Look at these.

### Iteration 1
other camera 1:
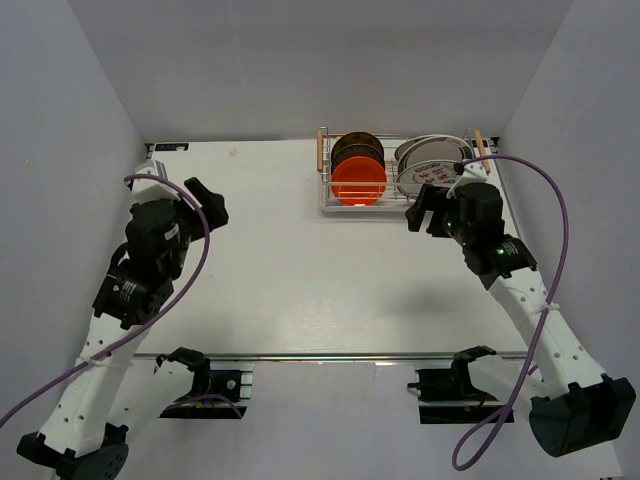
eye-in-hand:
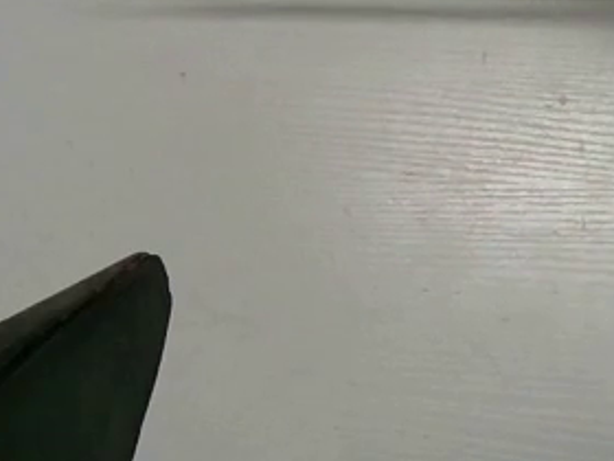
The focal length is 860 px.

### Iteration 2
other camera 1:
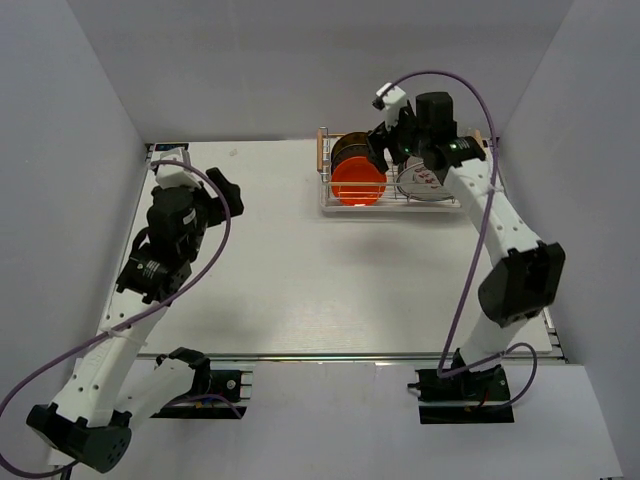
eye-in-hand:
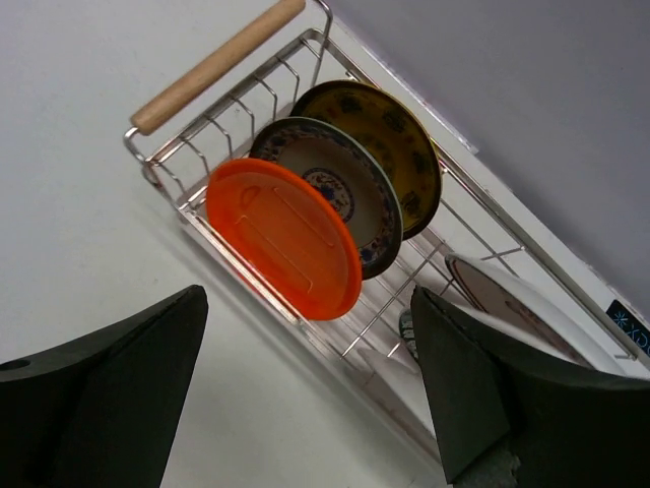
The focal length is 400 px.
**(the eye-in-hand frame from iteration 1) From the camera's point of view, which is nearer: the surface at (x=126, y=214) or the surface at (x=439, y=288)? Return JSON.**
{"estimate": "surface at (x=439, y=288)"}

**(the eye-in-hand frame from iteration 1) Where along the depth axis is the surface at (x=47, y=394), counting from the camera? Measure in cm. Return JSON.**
{"estimate_cm": 11.0}

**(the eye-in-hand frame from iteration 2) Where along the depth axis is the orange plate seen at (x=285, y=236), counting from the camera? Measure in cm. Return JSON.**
{"estimate_cm": 31.5}

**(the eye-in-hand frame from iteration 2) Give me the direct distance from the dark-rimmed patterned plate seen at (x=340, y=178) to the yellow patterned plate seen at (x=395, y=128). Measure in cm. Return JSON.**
{"estimate_cm": 5.6}

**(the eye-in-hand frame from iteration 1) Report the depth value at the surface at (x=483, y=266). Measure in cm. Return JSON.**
{"estimate_cm": 36.5}

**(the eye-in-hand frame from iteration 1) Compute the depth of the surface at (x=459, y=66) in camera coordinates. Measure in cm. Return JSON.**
{"estimate_cm": 37.9}

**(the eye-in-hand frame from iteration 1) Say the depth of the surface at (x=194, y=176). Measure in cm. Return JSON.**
{"estimate_cm": 42.6}

